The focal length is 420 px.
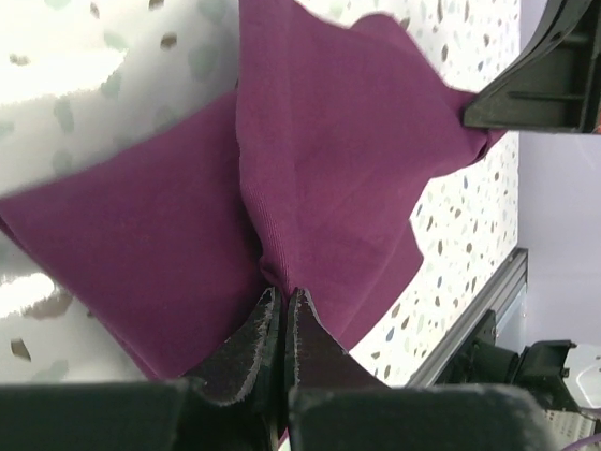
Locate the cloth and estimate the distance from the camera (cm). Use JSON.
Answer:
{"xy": [317, 145], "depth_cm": 24.1}

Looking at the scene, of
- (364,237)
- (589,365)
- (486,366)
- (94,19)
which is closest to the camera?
(94,19)

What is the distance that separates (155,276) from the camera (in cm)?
18.8

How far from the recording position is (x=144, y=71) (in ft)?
0.723

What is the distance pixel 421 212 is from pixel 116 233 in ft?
1.169

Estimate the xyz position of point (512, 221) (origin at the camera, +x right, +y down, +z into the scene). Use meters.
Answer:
(0.380, -0.007, 0.736)

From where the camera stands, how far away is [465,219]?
0.568 meters

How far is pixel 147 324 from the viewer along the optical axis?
0.600 ft

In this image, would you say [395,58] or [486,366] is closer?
[395,58]

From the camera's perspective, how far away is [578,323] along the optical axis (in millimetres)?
790

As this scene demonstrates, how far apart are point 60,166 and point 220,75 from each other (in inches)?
4.20

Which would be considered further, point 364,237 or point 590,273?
point 590,273

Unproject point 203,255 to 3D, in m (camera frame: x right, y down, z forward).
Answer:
(-0.045, 0.014, 0.195)

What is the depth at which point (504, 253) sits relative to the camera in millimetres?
726

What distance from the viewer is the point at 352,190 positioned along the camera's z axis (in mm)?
248

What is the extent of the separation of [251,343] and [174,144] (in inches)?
5.78

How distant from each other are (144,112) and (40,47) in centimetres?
5.3

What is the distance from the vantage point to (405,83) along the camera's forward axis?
0.933ft
